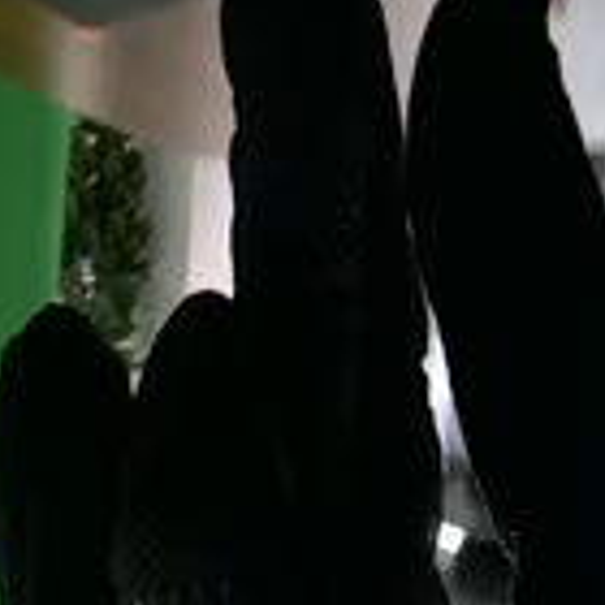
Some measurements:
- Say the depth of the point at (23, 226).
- 118.1 centimeters
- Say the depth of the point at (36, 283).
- 120.8 centimeters
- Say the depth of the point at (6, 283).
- 114.7 centimeters
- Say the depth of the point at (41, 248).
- 121.9 centimeters
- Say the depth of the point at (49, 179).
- 124.2 centimeters
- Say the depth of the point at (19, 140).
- 117.0 centimeters
